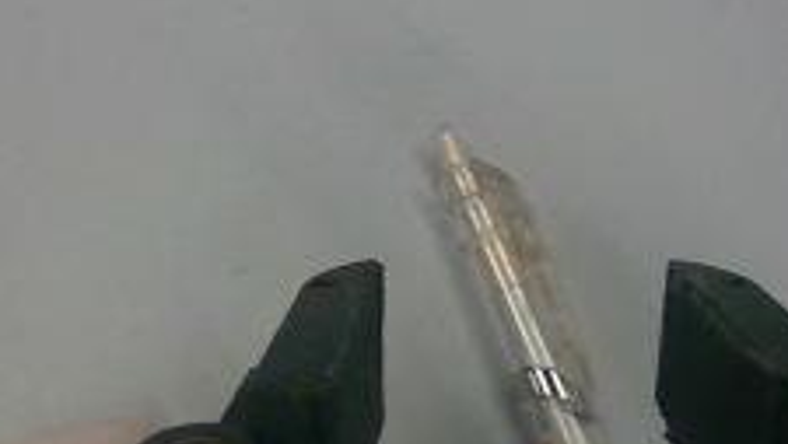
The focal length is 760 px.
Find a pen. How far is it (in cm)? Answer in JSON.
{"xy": [478, 187], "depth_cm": 16.2}
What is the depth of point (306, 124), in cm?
16.2
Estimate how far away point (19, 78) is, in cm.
15.7
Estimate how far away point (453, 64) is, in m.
0.173
